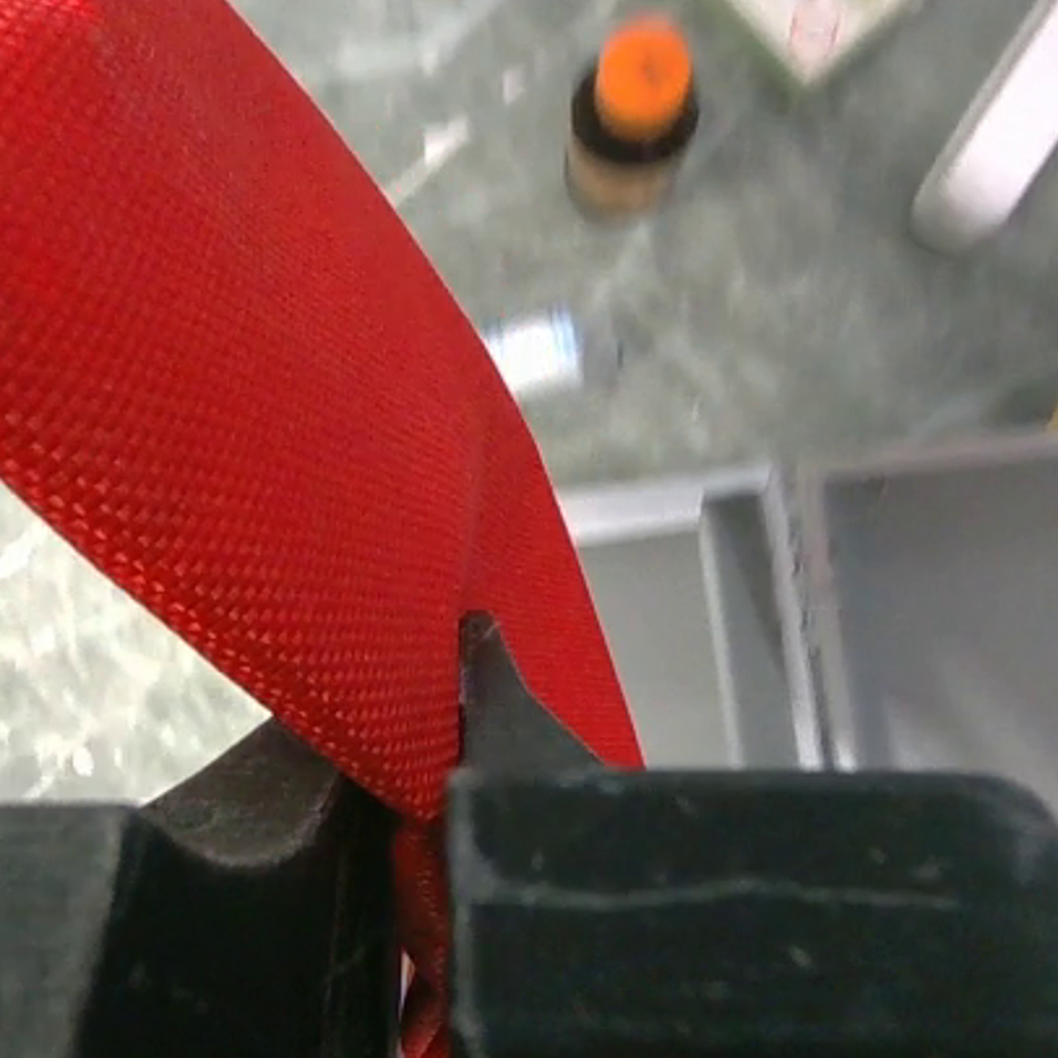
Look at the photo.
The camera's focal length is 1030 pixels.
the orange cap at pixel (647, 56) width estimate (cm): 3
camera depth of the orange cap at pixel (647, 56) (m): 0.31
